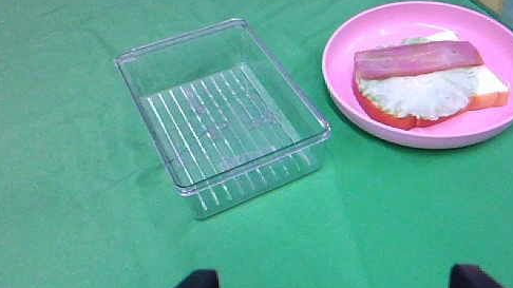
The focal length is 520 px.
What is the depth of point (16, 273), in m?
0.400
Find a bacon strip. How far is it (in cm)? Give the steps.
Position in the image: (419, 58)
Endpoints: (355, 66), (479, 52)
Span in pixels = sqrt((479 - 355)^2 + (66 - 52)^2) = 125 px
True span: about 12.6 cm
Distance from the camera = focal length * true span / span in pixels = 520 * 12.6 / 125 = 52.4 cm
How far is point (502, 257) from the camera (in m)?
0.409
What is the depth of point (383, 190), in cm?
45.2
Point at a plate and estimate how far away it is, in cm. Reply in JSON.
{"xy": [388, 23], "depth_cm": 58.0}
